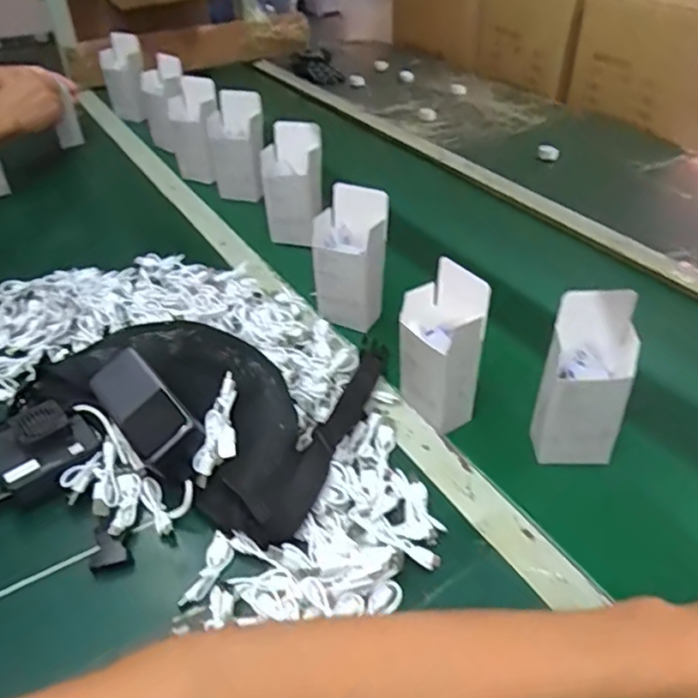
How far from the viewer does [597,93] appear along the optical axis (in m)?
1.50

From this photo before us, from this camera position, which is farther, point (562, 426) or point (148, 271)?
point (148, 271)

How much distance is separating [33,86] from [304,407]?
724 millimetres

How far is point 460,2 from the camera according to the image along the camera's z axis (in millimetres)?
1702

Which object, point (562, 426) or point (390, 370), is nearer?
point (562, 426)

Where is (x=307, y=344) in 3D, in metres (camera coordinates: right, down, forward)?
(-0.044, -0.005, 0.666)

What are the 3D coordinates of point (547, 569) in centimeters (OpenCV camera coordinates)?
(15.0, 16.7, 47.2)

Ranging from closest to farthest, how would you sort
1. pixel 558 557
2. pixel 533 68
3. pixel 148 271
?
1. pixel 558 557
2. pixel 148 271
3. pixel 533 68

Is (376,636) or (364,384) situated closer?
(376,636)

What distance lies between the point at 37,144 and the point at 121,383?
28.98 inches

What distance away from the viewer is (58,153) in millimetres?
1103

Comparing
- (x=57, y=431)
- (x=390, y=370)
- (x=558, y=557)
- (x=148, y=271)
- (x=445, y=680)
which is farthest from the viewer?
(x=148, y=271)

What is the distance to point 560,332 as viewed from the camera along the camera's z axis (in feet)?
1.67

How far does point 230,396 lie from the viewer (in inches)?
21.29

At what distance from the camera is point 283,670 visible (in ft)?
0.86

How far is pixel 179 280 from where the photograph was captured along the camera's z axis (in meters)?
0.74

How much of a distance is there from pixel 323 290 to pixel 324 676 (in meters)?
0.49

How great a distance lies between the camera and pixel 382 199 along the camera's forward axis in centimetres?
64.5

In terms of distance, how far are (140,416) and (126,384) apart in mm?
36

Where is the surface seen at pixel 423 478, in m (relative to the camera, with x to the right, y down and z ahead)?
(0.063, 0.109, 0.528)

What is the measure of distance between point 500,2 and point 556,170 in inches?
32.30

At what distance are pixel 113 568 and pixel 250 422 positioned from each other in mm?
153

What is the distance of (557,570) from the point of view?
474 mm
